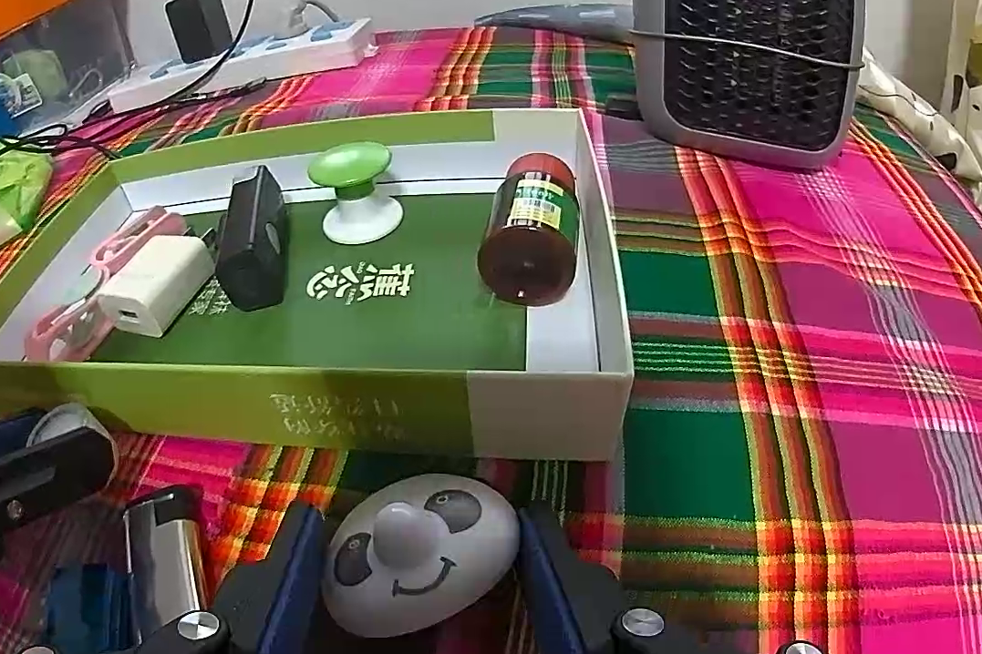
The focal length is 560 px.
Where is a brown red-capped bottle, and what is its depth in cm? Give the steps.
Location: (531, 248)
Endpoints: (491, 216), (577, 242)
Apparent size = √((577 - 491)² + (242 - 216)²) = 90 px
Physical size ≈ 2.8 cm
Distance from the camera = focal length · physical size / apparent size = 560 · 2.8 / 90 = 17.4 cm
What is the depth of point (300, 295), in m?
0.203
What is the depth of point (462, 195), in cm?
23.0
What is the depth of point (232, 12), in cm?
57.4
